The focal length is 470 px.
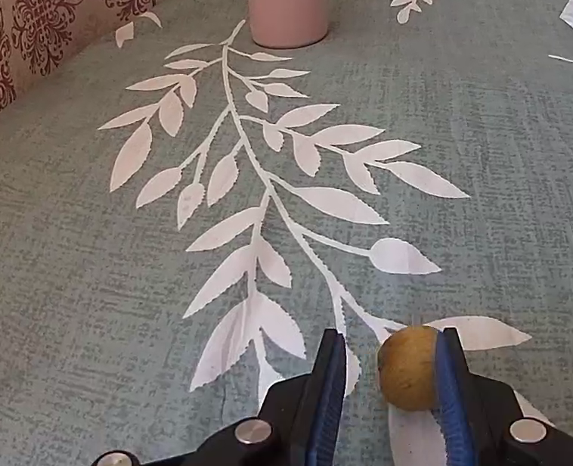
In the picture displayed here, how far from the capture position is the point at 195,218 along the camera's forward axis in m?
0.215

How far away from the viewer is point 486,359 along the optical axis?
147mm

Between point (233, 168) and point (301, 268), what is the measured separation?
77 mm

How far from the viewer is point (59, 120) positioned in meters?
0.276

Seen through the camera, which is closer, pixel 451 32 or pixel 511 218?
pixel 511 218

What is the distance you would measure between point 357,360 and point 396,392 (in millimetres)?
27

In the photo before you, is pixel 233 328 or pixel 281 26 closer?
pixel 233 328

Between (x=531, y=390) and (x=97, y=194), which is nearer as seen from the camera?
(x=531, y=390)

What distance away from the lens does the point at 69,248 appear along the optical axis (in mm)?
204

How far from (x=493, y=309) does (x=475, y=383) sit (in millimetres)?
82

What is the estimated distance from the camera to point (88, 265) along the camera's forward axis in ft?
0.648

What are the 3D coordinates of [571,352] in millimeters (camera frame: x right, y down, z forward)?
(102, 45, 143)

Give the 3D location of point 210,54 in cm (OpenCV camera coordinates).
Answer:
(-6.2, -13.3, 33.2)

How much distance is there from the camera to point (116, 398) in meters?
0.152

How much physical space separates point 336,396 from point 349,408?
44 mm

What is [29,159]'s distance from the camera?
0.247 m

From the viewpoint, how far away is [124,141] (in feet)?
0.840

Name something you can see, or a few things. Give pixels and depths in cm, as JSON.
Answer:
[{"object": "table", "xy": [17, 406], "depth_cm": 14.8}, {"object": "small yellow-brown fruit", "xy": [407, 368], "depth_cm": 12.7}]
